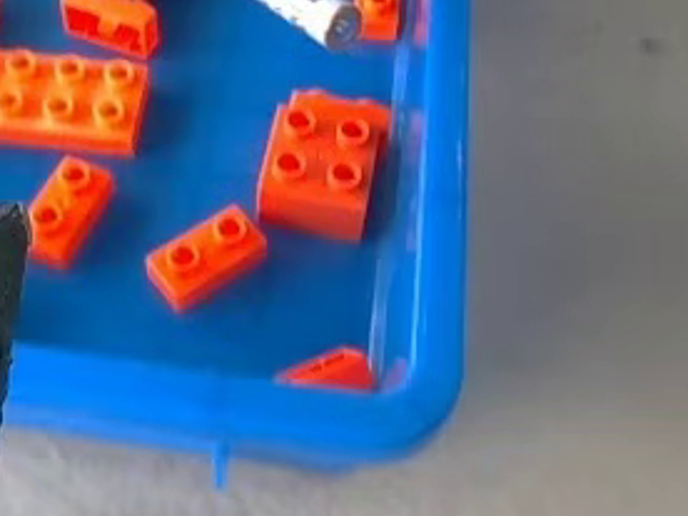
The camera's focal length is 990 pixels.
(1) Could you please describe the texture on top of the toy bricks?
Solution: The tops of the bricks have raised round studs with hollow centres.
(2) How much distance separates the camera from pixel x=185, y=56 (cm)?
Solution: 30.1
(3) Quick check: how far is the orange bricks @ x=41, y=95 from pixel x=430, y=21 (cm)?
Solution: 11.4
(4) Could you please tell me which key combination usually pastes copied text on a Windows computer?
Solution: Ctrl + V
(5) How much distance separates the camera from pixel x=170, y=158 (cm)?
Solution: 28.1
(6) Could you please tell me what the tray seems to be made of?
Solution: The tray seems to be made of plastic.
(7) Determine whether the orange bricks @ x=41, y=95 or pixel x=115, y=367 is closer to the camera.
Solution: pixel x=115, y=367
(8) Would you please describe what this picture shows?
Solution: The picture shows the corner of a blue tray holding several orange toy bricks and a white cylindrical object, resting on a grey surface.
